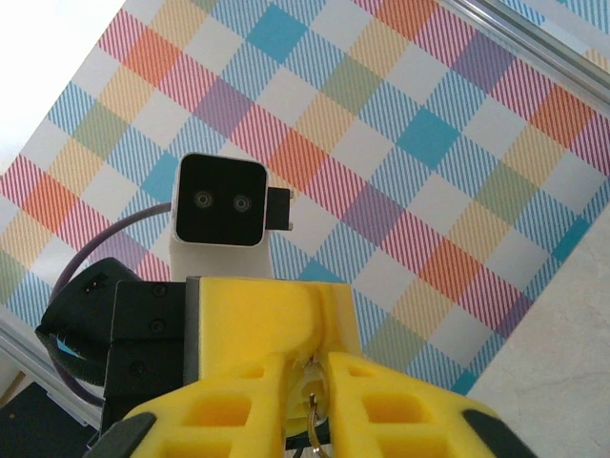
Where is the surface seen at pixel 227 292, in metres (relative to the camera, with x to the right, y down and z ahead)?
(-0.019, 0.017, 0.100)

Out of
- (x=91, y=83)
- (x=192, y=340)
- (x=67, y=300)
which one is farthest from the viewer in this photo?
(x=91, y=83)

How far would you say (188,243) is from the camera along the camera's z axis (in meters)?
0.18

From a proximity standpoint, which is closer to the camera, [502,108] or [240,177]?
[240,177]

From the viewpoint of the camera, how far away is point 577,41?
636mm

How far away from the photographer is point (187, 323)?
0.14 meters

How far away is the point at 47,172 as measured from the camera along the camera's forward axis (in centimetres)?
73.5

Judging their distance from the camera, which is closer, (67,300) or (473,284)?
(67,300)

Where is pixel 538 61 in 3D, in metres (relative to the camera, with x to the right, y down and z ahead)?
(0.436, -0.310, 0.681)

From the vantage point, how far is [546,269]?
68.1cm

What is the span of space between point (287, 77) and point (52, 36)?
47.9cm

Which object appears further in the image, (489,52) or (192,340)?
(489,52)

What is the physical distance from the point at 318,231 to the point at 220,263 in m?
0.52

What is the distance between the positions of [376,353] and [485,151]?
16.77 inches

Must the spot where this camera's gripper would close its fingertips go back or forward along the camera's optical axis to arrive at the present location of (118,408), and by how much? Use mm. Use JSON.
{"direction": "forward", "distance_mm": 51}

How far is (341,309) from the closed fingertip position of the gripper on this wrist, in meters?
0.02

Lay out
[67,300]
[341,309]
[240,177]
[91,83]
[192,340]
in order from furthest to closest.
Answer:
1. [91,83]
2. [67,300]
3. [240,177]
4. [192,340]
5. [341,309]

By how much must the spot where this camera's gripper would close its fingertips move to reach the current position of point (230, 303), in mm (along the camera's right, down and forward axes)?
(-20, -16, 5)

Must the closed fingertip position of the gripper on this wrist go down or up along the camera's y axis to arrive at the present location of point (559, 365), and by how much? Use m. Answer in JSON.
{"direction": "down", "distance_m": 0.140}

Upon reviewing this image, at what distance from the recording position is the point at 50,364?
729 millimetres

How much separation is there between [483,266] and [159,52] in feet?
2.42

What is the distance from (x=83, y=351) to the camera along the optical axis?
0.690ft

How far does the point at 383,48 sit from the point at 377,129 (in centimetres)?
15.4

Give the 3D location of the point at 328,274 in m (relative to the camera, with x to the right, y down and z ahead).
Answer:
(0.052, 0.082, 0.699)

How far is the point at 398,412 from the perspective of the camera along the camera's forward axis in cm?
7.3

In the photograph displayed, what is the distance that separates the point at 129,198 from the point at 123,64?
0.867 ft

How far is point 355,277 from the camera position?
0.70 metres
